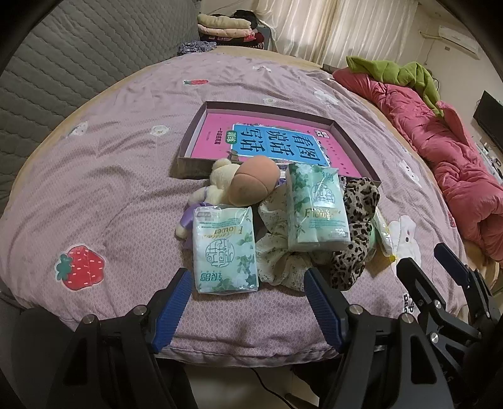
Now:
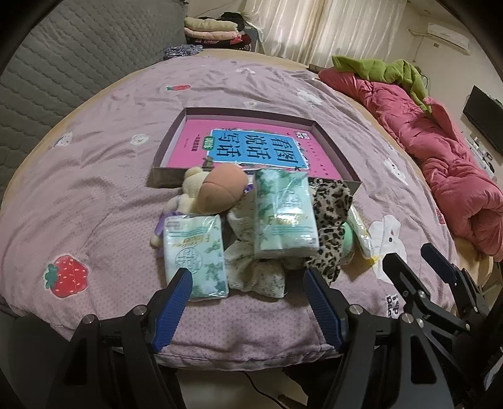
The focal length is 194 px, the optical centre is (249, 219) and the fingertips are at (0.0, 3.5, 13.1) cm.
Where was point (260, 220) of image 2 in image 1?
[297, 213]
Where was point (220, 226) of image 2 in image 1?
[252, 219]
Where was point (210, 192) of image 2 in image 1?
[244, 183]
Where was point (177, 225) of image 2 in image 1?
[208, 216]
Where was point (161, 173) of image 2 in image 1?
[186, 163]
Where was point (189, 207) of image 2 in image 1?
[218, 198]
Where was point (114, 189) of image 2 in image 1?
[134, 179]
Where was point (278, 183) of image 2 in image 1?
[313, 178]
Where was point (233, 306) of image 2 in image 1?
[261, 300]
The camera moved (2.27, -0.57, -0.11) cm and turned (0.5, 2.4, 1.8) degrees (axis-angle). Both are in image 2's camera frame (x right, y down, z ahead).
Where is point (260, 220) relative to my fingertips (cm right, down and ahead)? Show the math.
Match in image 1: (297, 213)
Lens distortion: small
With the camera's turn undone = (297, 213) rotated by (-0.5, -2.4, -1.8) degrees = (288, 213)
Parallax in x = 288 - 260 = 28 px
Pixels from centre = 288 - 249 = 39 px
Depth = (focal length * move right - pixels from centre * move ahead) / parallax = (194 * 2.27 - 39 * (-0.11)) / 28 = (440.38 - (-4.29)) / 28 = 444.67 / 28 = 15.9 cm
Right of the camera = (x - centre x) * depth / focal length = (260 - 249) * 15.9 / 194 = 0.9 cm
Down from the camera = (y - centre y) * depth / focal length = (220 - 219) * 15.9 / 194 = 0.1 cm
Offset = (right, down, depth) - fingertips = (0.9, 0.1, 15.9) - (0.0, 3.5, 13.1) = (0.9, -3.4, 2.8) cm
Between the fingers? no
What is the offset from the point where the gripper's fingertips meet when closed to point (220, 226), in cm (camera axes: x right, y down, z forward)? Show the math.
Match in image 1: (252, 219)
Lens distortion: small
With the camera's turn undone = (252, 219) rotated by (-0.5, -2.4, -1.8) degrees = (244, 221)
Parallax in x = 244 - 220 = 24 px
Pixels from centre = 244 - 249 = -5 px
Depth = (focal length * move right - pixels from centre * move ahead) / parallax = (194 * 2.27 - (-5) * (-0.11)) / 24 = (440.38 - 0.55) / 24 = 439.83 / 24 = 18.3 cm
Right of the camera = (x - centre x) * depth / focal length = (220 - 249) * 18.3 / 194 = -2.7 cm
Down from the camera = (y - centre y) * depth / focal length = (226 - 219) * 18.3 / 194 = 0.7 cm
Offset = (right, down, depth) - fingertips = (-2.7, 0.7, 18.3) - (0.0, 3.5, 13.1) = (-2.7, -2.8, 5.2) cm
Between the fingers? no
